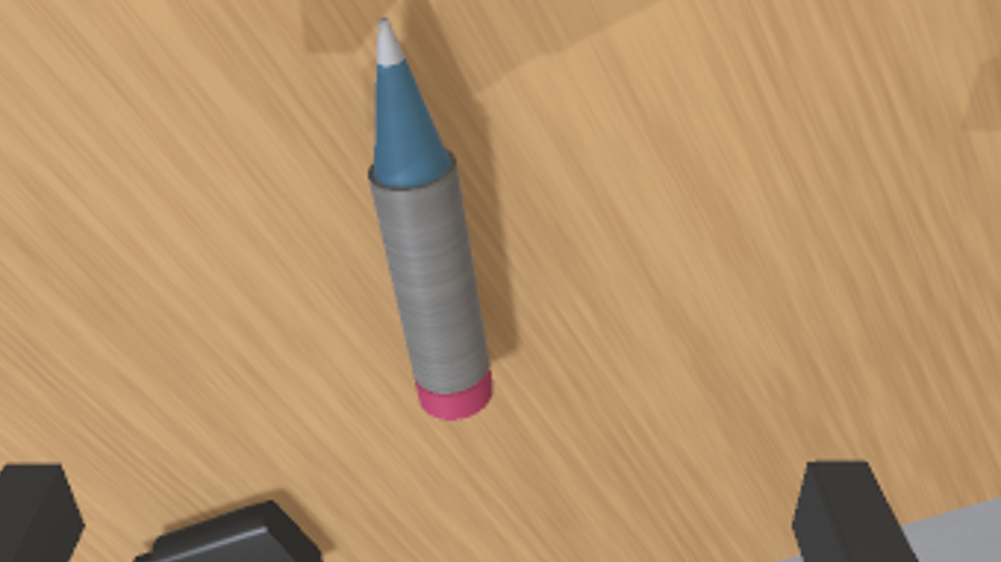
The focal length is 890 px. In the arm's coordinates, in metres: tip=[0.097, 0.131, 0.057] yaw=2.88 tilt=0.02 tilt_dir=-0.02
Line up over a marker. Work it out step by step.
Marker: pixel (425, 242)
Spot straight below the gripper: (452, 257)
Offset right in the image ≈ -0.005 m
Offset up in the image ≈ 0.005 m
Image right, in the arm's axes = (cos(yaw), sin(yaw)) = (cos(2.88), sin(2.88)) = (-0.966, 0.259)
Image up, in the arm's axes = (-sin(yaw), cos(yaw)) = (-0.259, -0.966)
Move = offset right × image right + offset up × image up = -0.005 × (-0.966, 0.259) + 0.005 × (-0.259, -0.966) = (0.004, -0.006) m
New position = tip + move = (0.097, 0.131) + (0.004, -0.006) = (0.101, 0.125) m
Distance to move = √(0.004² + (-0.006)²) = 0.007 m
Lined up already (within 0.02 m)? 0.007 < 0.02, so yes
